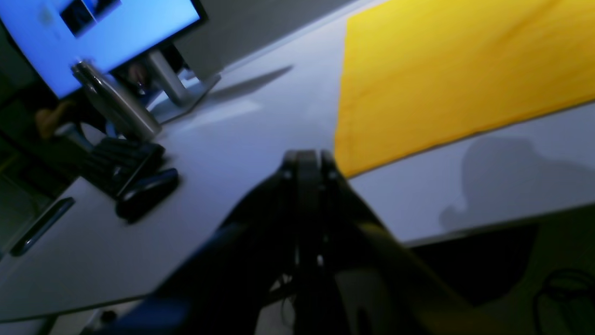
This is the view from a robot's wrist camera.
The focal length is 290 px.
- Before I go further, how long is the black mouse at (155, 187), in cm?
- 11.0 centimeters
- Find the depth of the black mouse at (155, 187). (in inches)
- 18.3 inches
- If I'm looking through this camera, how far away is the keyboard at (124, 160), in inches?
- 24.3 inches
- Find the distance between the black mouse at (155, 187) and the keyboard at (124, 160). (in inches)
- 8.6 inches
